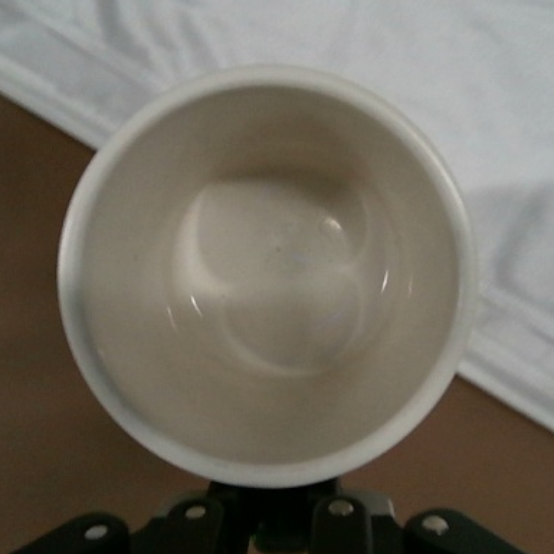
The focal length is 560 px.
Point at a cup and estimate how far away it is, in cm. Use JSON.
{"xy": [268, 265], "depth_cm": 16.9}
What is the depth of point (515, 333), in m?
0.32
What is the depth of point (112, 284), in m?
0.14
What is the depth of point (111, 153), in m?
0.12
